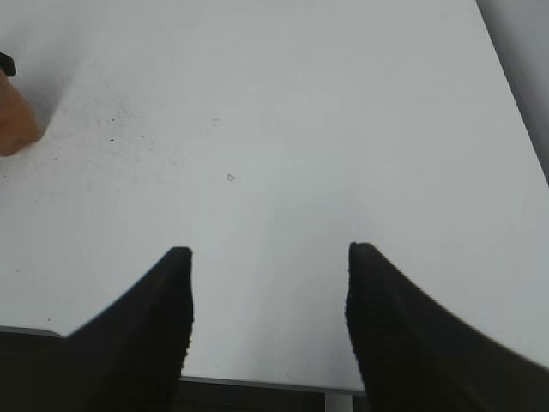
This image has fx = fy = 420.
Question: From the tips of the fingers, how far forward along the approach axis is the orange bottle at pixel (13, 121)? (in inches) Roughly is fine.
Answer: 12 inches or so.

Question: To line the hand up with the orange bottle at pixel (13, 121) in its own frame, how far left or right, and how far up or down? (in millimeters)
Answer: In the gripper frame, pointing the fingers straight at the orange bottle at pixel (13, 121) calls for a shift of 242 millimeters left and 35 millimeters down.

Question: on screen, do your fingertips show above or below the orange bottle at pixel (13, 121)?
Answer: The fingertips appear below the orange bottle at pixel (13, 121) in the 2D image.

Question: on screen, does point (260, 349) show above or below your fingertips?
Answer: Point (260, 349) appears below the fingertips in the picture.

